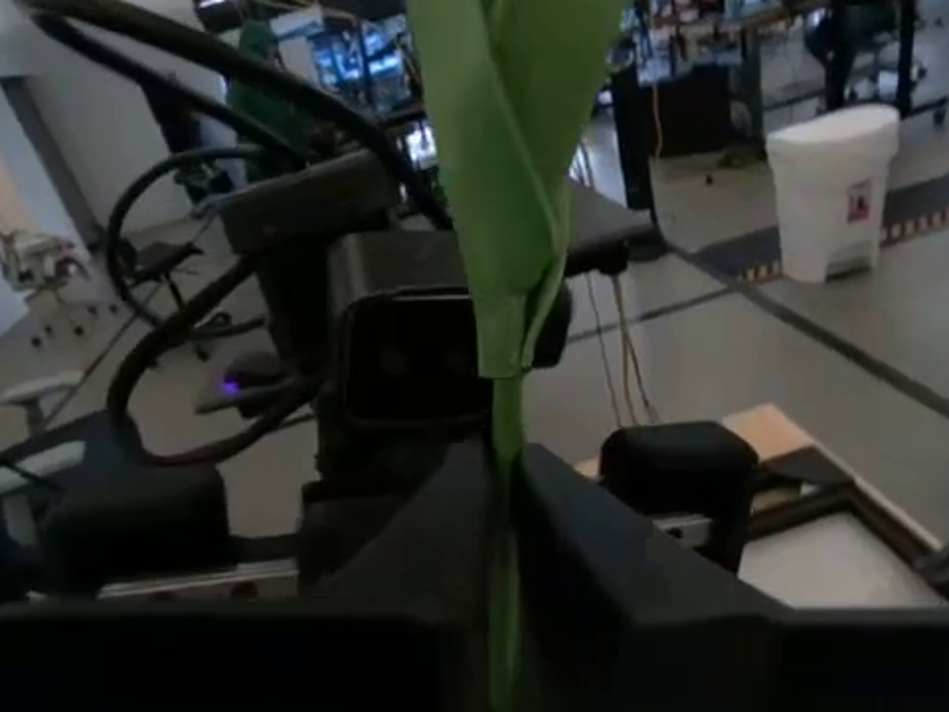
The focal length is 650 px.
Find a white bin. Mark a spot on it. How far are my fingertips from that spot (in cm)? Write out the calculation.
Where the fingertips would meet: pixel (505, 470), depth ≈ 10.9 cm
White bin: pixel (833, 188), depth ≈ 255.6 cm
Forward = object depth − fingertip depth = 255.6 − 10.9 = 244.7 cm
Right of the fingertips ≈ 155.3 cm
Down from the fingertips ≈ -70.7 cm
Total distance = √(forward² + right² + down²) = √(244.7² + 155.3² + (-70.7)²) = 298.3 cm
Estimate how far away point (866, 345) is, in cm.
226.8
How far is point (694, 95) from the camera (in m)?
4.512
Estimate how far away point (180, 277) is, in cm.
386.0
